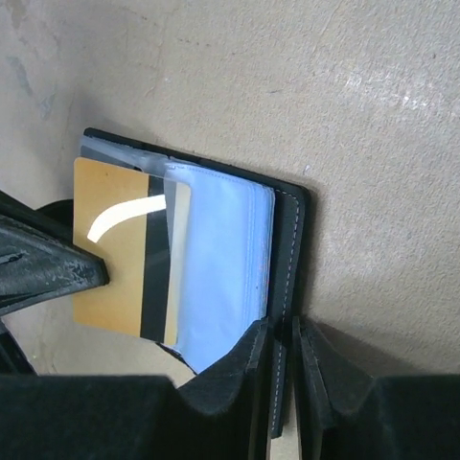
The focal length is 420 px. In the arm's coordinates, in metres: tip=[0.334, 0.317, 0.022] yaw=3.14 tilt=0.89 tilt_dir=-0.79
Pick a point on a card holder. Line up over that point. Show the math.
Card holder: at (291, 195)
Spot straight below the gripper: (290, 333)
Offset right in the image ≈ 0.002 m
Offset up in the image ≈ 0.049 m
Image right, in the arm's axes = (cos(yaw), sin(yaw)) = (cos(3.14), sin(3.14)) = (-1.000, 0.002)
Image up, in the arm's axes = (-sin(yaw), cos(yaw)) = (-0.002, -1.000)
Move = offset right * image right + offset up * image up = 0.002 * (-1.000, 0.002) + 0.049 * (-0.002, -1.000) = (-0.002, -0.049) m
Target = tip + move = (0.334, 0.317) + (-0.002, -0.049) = (0.332, 0.268) m
Length of the move = sqrt((-0.002)^2 + (-0.049)^2) = 0.049 m
Already lined up (within 0.02 m)? 0.049 >= 0.02, so no
